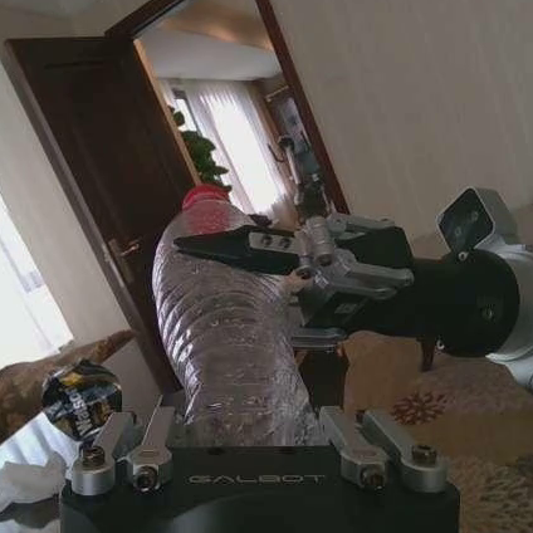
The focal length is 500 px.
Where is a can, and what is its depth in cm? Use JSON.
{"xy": [83, 399], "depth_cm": 61.8}
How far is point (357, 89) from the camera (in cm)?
231.2
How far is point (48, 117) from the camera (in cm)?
222.9
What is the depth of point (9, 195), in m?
2.519
